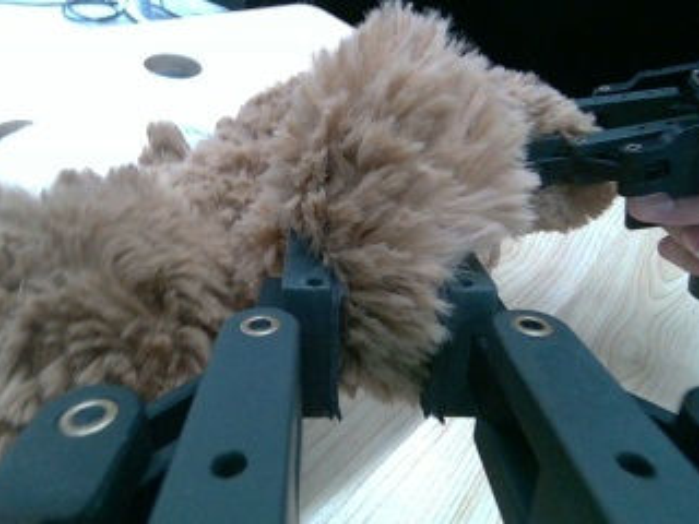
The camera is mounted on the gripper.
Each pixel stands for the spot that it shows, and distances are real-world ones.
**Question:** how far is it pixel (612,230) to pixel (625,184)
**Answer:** Roughly 22.8 centimeters

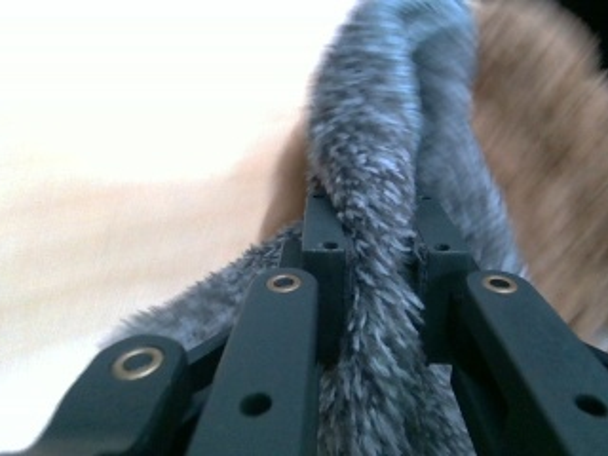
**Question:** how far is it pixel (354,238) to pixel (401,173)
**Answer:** Roughly 2.0 centimeters

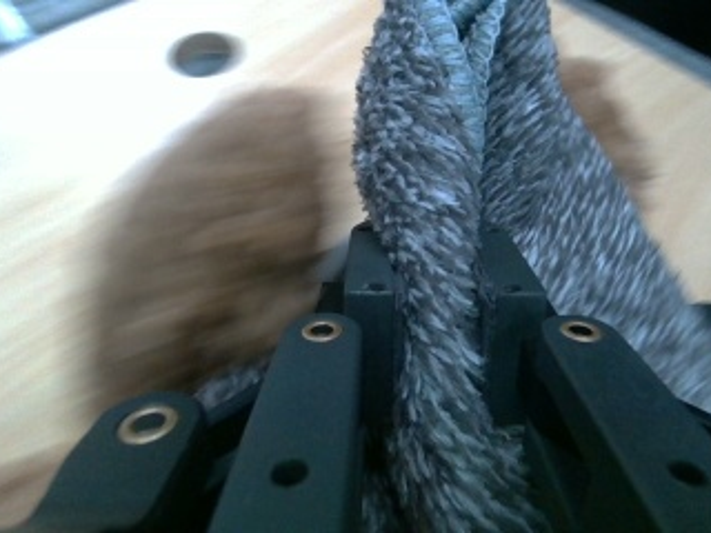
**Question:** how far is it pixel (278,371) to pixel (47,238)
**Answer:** Roughly 25.2 centimeters

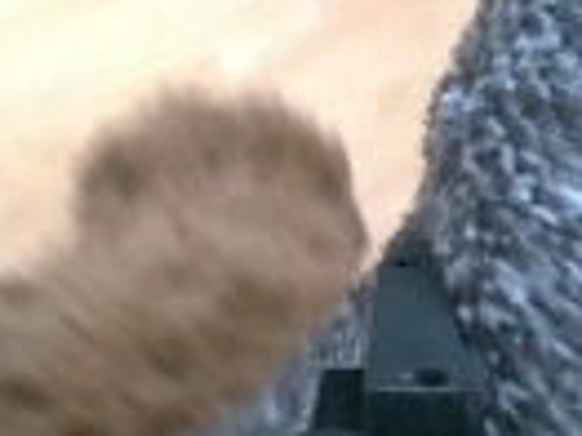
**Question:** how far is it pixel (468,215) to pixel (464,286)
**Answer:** Roughly 0.8 centimeters

